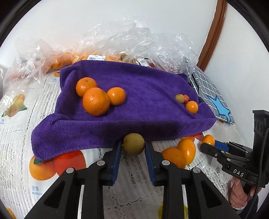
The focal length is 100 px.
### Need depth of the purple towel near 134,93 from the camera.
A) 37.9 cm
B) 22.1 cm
B

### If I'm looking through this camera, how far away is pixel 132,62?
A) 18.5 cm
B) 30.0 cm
B

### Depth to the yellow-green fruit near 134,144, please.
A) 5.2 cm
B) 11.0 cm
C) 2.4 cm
B

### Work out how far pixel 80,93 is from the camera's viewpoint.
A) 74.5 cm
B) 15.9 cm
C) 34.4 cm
B

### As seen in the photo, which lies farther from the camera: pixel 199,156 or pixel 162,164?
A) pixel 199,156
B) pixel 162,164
A

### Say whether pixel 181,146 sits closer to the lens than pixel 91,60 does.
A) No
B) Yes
B

